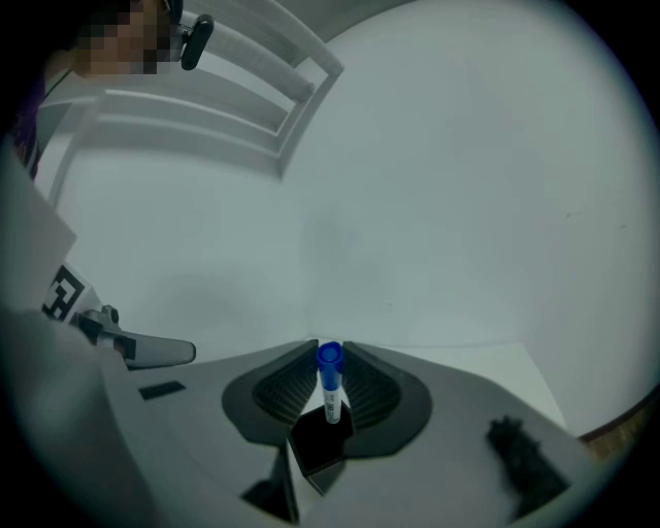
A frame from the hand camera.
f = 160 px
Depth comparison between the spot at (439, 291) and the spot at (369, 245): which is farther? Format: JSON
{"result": "spot at (369, 245)"}

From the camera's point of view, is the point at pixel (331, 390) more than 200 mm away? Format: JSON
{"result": false}

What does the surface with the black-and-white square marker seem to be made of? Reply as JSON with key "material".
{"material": "plastic"}

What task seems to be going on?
A gripper seems to be picking up or moving a marker pen.

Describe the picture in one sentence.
A fisheye view shows a dark-padded gripper holding a blue-capped marker above a plain white surface, with a white slatted chair or rack and part of a person at the upper left.

